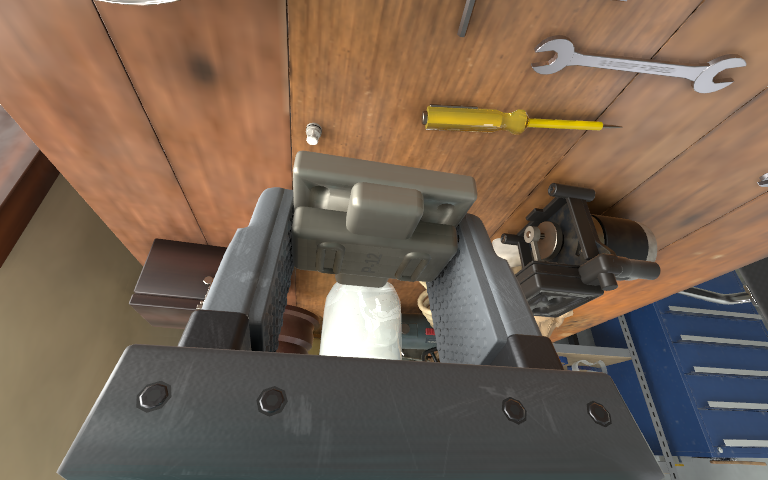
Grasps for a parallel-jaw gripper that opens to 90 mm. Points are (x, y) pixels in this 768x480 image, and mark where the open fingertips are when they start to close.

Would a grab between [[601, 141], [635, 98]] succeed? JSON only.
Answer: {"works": false, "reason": "off_balance"}

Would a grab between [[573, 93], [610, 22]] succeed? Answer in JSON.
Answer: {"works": false, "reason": "misses"}

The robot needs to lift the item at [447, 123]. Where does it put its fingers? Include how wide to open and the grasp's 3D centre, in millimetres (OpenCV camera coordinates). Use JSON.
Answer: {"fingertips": [[509, 138], [530, 93]], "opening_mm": 35, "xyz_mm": [87, -79, 225]}

